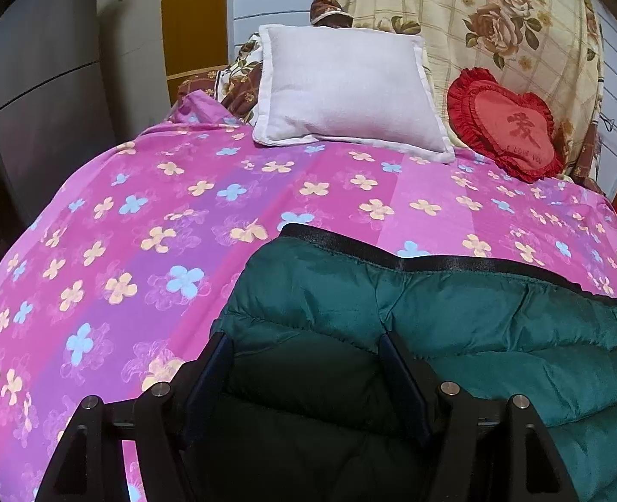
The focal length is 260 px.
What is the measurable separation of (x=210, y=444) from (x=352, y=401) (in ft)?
0.195

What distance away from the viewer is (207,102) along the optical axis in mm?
523

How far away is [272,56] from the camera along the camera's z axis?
18.79 inches

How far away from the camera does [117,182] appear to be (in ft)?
1.097

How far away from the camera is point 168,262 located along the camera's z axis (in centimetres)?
23.0

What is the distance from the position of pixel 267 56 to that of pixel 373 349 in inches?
24.83

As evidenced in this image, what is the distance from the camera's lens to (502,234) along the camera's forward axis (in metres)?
0.284

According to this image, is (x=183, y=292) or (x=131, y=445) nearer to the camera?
(x=131, y=445)

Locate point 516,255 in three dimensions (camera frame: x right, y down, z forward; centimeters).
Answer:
(26.0, 0.1, 25.5)

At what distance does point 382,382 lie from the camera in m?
0.098

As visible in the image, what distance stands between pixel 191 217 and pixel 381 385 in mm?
268

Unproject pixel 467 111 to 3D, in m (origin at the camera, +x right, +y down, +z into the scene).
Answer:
(0.450, -0.405, 0.575)

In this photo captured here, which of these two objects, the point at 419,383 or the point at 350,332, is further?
the point at 350,332

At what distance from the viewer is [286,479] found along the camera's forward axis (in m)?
0.068

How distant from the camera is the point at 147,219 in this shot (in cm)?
28.1

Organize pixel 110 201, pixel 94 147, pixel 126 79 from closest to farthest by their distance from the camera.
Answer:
pixel 110 201, pixel 94 147, pixel 126 79

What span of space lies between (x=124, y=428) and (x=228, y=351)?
0.058 m

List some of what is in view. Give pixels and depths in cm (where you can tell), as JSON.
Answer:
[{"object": "dark green puffy jacket", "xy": [456, 314], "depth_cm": 12.1}, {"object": "cream floral blanket", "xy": [521, 31]}, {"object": "white pillow", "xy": [344, 91], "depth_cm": 43.9}, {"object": "pink flowered bed sheet", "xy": [134, 236], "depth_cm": 25.8}, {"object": "red heart cushion", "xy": [508, 125], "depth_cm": 52.8}]
